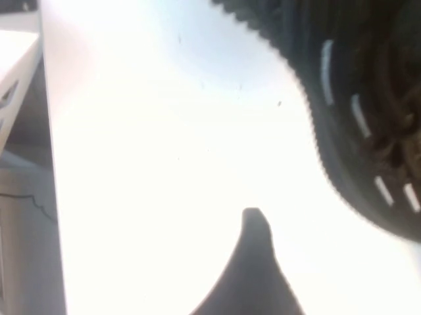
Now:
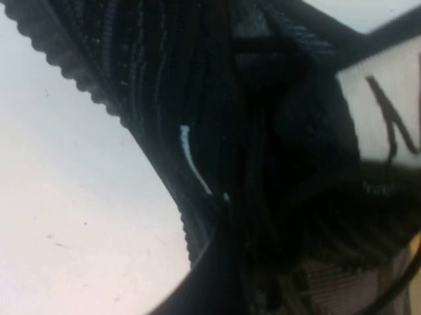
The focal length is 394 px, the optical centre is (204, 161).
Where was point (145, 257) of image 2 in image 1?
[257, 186]
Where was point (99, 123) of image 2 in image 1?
[222, 67]
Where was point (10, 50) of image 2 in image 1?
out of view
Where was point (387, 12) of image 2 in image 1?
out of view
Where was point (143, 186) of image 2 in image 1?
[257, 124]
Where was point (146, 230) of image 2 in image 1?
[258, 163]
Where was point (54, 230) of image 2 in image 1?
[183, 155]
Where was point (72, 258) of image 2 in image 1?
[196, 180]
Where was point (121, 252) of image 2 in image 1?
[236, 179]
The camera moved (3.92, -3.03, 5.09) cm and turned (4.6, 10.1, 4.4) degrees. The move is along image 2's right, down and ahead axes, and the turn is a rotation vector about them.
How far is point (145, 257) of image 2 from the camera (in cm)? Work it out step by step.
Same point in image 1: (257, 186)
Lens distortion: small
Corrected for the turn = (257, 186) rotated by (-4.6, -10.1, -4.4) degrees = (190, 216)
Disparity in x = 190 - 145 = 45 px
Pixels from centre = 190 - 204 = -14 px
Depth = (focal length * move right - pixels from centre * move ahead) / disparity = (394 * 3.92 - (-14) * 5.09) / 45 = (1544.48 - (-71.26)) / 45 = 1615.74 / 45 = 35.9 cm
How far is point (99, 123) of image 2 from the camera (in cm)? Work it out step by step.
Same point in image 1: (222, 67)
Lens distortion: small
Corrected for the turn = (222, 67) rotated by (-4.6, -10.1, -4.4) degrees = (146, 101)
Disparity in x = 146 - 99 = 47 px
Pixels from centre = 146 - 204 = -58 px
Depth = (focal length * move right - pixels from centre * move ahead) / disparity = (394 * 3.92 - (-58) * 5.09) / 47 = (1544.48 - (-295.22)) / 47 = 1839.7 / 47 = 39.1 cm
